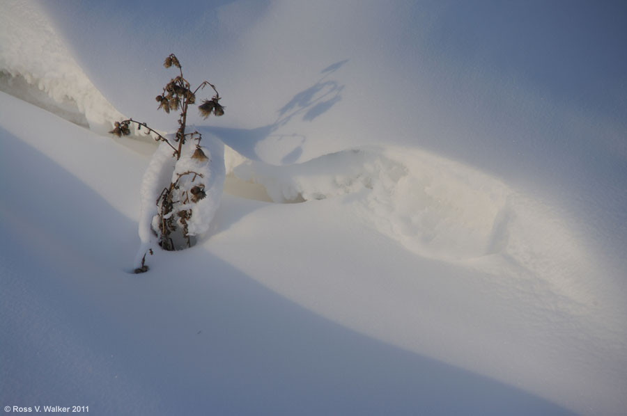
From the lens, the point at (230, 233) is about 28 inches away.
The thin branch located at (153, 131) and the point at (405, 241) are 16 inches apart.
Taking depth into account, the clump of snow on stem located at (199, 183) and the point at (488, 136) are 16 inches apart.
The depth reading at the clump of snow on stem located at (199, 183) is 27 inches.
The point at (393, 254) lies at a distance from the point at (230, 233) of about 9 inches.
